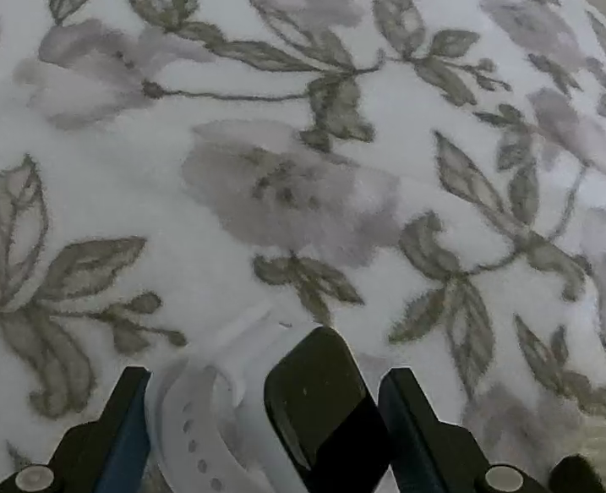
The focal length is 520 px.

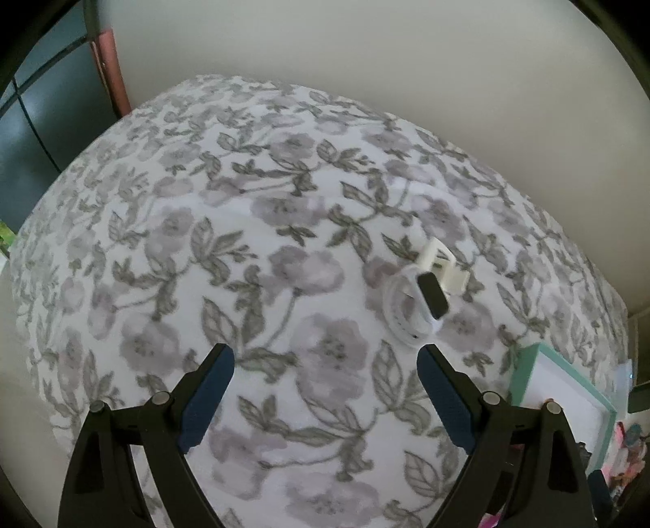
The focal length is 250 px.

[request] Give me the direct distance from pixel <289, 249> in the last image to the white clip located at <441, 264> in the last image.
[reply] Roughly 5.6 inches
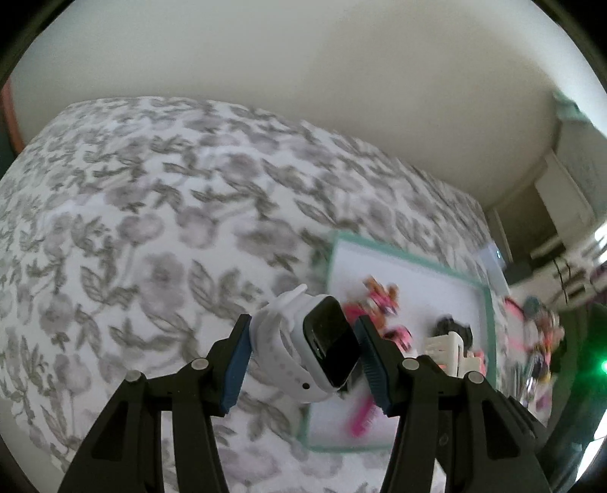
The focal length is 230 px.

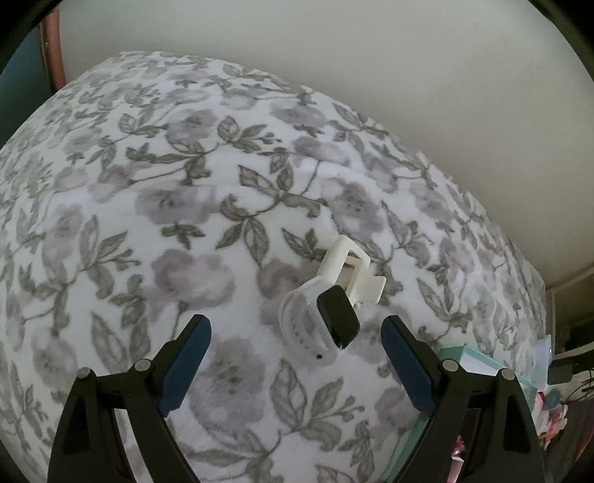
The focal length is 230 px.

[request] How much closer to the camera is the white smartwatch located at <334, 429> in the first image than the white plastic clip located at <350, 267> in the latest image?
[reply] 3.2 inches
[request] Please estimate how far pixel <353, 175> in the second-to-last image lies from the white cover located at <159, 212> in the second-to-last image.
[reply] Roughly 11.8 inches
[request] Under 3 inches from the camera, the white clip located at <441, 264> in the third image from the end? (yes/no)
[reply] No
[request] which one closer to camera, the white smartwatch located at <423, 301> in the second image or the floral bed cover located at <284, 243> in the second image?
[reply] The white smartwatch
